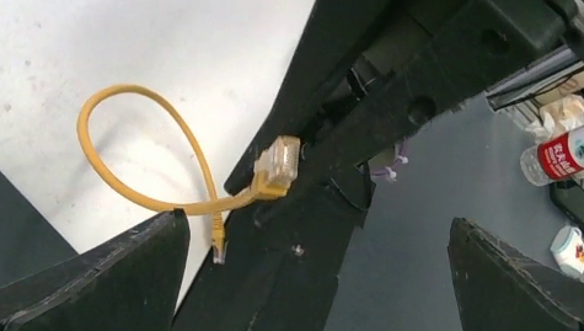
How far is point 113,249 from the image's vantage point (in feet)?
0.379

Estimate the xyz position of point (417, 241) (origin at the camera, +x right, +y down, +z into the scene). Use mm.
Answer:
(150, 91, 624)

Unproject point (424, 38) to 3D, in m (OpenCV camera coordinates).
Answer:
(0.042, -0.040, 0.166)

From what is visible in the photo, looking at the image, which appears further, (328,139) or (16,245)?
(16,245)

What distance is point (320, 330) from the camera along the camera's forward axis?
50.1 centimetres

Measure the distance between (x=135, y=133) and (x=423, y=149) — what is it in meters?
0.378

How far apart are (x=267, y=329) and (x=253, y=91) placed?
0.240 metres

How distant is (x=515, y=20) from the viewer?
4.76 inches

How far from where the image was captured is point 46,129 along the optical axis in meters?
0.430

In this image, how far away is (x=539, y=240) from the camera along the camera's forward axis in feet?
2.546

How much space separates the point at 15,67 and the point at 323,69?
0.358 metres

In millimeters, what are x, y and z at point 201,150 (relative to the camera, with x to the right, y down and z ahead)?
(-80, -13, 487)

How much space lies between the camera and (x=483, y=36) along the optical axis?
0.128 metres

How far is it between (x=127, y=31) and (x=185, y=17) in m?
0.067

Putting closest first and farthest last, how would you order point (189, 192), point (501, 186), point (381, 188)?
point (189, 192)
point (381, 188)
point (501, 186)

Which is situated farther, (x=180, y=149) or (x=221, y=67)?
(x=221, y=67)

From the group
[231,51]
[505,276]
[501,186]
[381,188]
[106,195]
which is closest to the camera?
[505,276]

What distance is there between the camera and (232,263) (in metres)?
0.478

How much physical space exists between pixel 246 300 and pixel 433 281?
0.827 ft

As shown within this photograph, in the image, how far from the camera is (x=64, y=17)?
472 millimetres

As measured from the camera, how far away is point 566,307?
80 mm

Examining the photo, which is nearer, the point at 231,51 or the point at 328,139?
the point at 328,139

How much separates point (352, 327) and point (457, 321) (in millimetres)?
164
